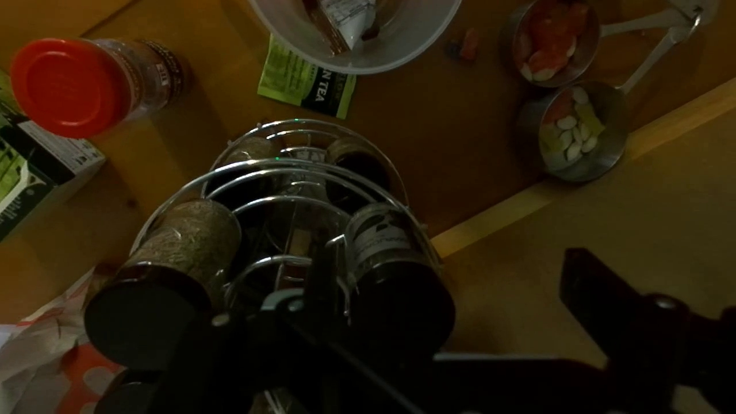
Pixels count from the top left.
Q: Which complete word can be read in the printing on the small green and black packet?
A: The word "TEA"
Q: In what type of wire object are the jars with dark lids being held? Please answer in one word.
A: Rack
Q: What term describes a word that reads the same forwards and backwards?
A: A palindrome
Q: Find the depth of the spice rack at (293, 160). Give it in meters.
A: Looking through the camera, the spice rack at (293, 160) is about 0.228m away.
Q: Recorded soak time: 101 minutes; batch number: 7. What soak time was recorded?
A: 101 minutes
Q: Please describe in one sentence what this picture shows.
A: The picture shows a wooden surface holding a wire rack of spice jars, a jar with a red lid, a plastic container, a green packet and two metal measuring cups with small items inside, with dark gripper parts in the foreground.
